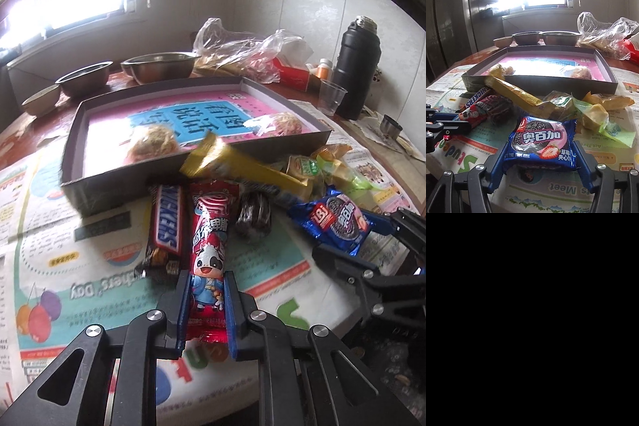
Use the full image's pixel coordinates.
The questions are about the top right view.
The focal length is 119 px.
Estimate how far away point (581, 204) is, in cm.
8.0
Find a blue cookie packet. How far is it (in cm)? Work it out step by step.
Position in the image: (541, 143)
Opposite edges: (508, 144), (572, 144)
Span in pixels = 572 - 508 = 64 px
Real span ≈ 5.8 cm
Distance = focal length * real span / span in pixels = 119 * 5.8 / 64 = 10.8 cm
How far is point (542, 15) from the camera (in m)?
1.037
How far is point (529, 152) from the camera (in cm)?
9.4
